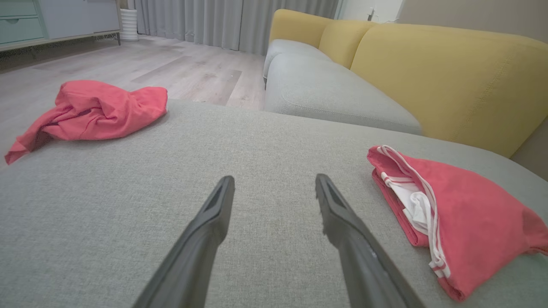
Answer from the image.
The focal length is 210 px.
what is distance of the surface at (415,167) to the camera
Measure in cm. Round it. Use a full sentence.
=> From where the picture was taken, the surface at (415,167) is about 28cm away.
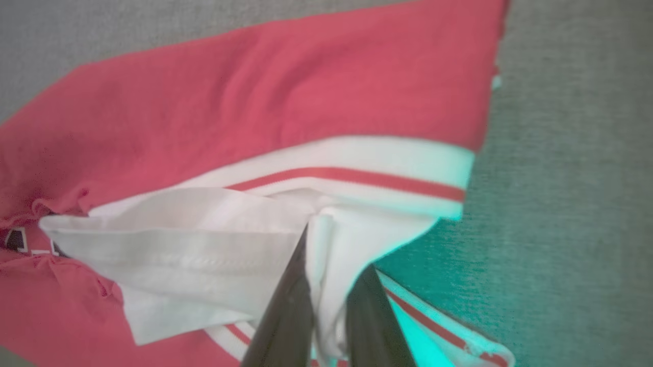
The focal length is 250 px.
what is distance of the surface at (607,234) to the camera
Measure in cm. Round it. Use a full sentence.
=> From where the picture was taken, the surface at (607,234) is about 8cm away.
